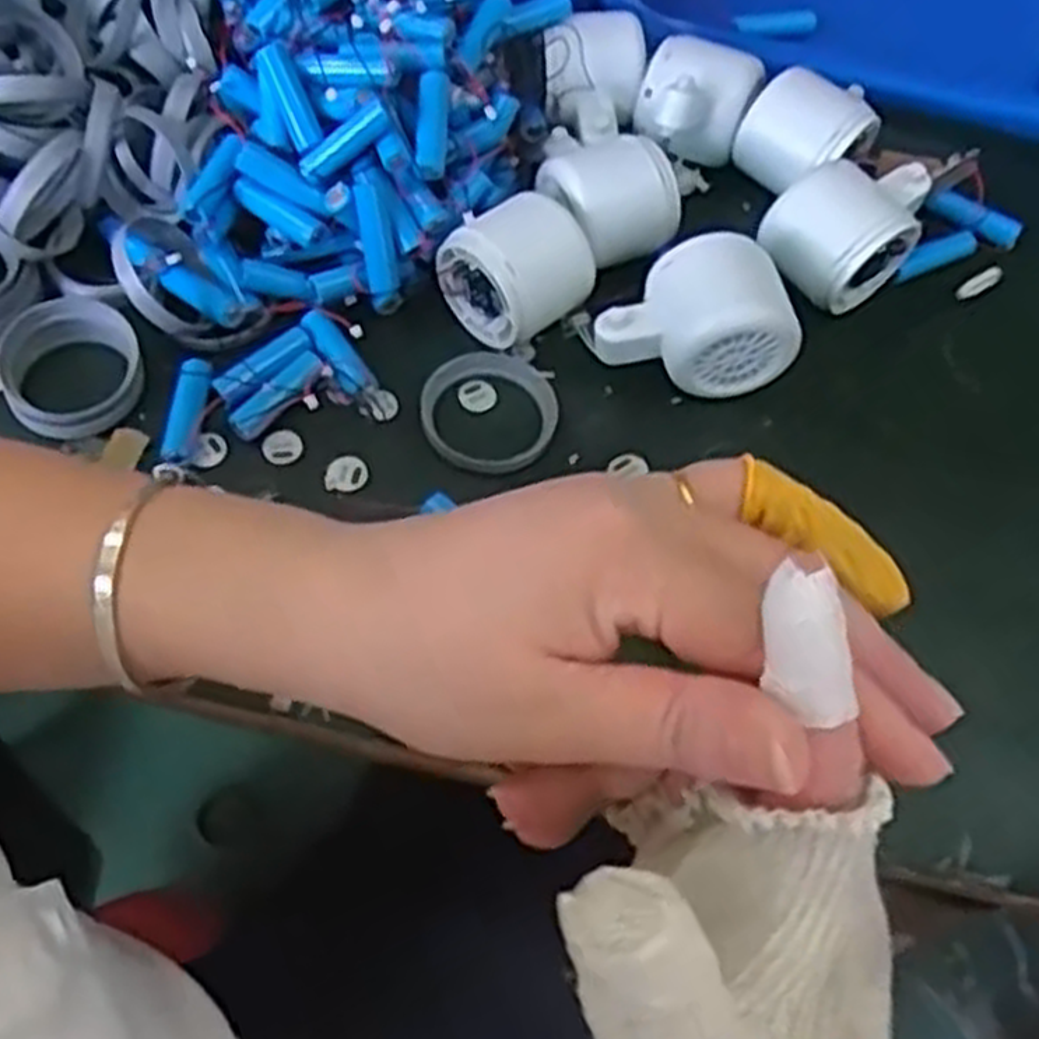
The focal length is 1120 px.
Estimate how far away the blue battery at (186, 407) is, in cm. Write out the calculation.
Endpoints: (202, 358), (171, 469)
Real size: about 4.9 cm
Apparent size = sqrt((202 - 171)^2 + (469 - 358)^2) = 115 px
Depth = focal length * real size / apparent size = 1120 * 4.9 / 115 = 47.7 cm
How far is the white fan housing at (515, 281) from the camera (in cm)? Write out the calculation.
Endpoints: (450, 312), (578, 223)
Real size: about 7.0 cm
Apparent size = sqrt((578 - 450)^2 + (312 - 223)^2) = 156 px
Depth = focal length * real size / apparent size = 1120 * 7.0 / 156 = 50.3 cm
